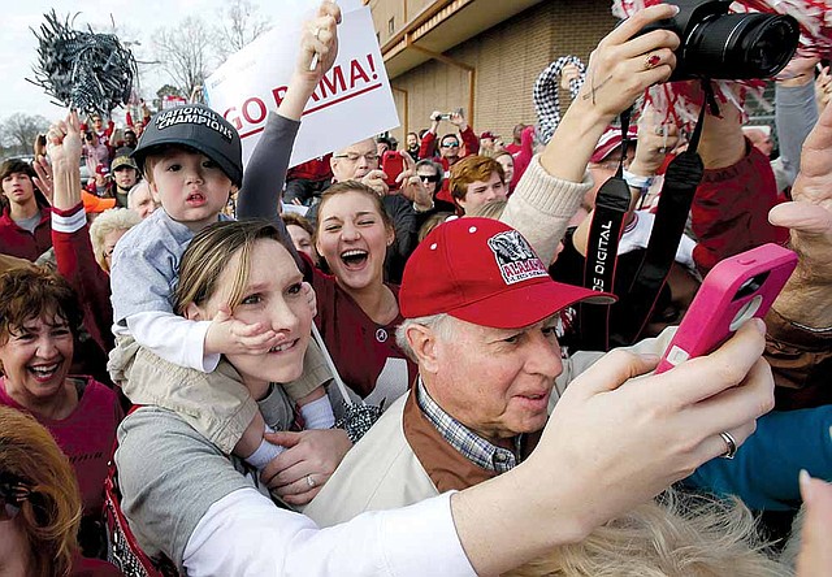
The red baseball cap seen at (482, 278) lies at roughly 960 millimetres from the camera.
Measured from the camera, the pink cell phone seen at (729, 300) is 616 millimetres away.
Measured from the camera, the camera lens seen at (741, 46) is 879 millimetres away.
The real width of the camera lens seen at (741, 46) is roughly 63 millimetres.
